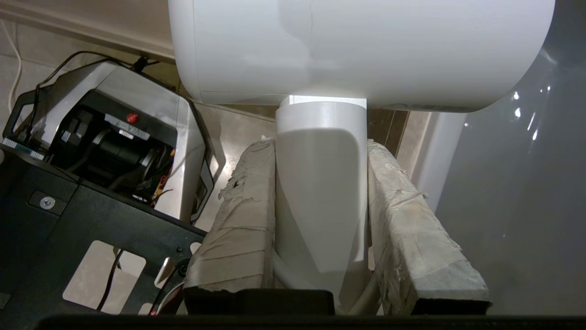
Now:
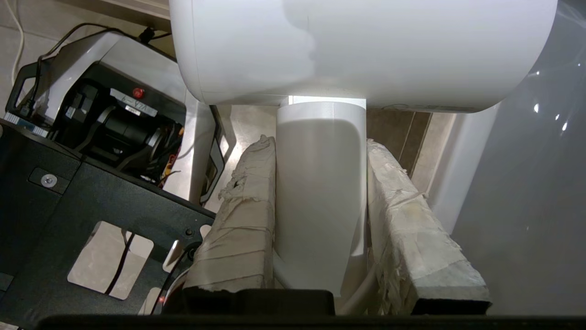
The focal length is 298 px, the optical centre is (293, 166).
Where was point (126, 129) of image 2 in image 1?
[120, 151]
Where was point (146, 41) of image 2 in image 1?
[140, 69]
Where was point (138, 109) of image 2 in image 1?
[132, 133]
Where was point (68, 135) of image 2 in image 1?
[62, 158]
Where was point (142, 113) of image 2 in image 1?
[135, 137]
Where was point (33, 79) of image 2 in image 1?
[31, 105]
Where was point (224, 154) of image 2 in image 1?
[214, 173]
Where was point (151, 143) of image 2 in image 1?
[144, 163]
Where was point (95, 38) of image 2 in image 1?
[92, 67]
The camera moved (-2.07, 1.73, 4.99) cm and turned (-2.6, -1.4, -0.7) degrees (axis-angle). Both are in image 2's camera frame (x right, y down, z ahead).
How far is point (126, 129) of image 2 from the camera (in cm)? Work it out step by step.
Match in image 1: (120, 151)
Lens distortion: small
With the camera's turn undone = (120, 151) rotated by (2.6, 1.4, 0.7) degrees = (129, 136)
Parallax in y = 136 - 129 = 7 px, too small to triangulate
Estimated depth ~ 85.0 cm
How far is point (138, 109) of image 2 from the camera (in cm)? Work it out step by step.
Match in image 1: (132, 133)
Lens distortion: small
With the camera's turn undone = (132, 133) rotated by (2.6, 1.4, 0.7) degrees = (141, 118)
Parallax in y = 118 - 109 = 9 px, too small to triangulate
Estimated depth ~ 82.9 cm
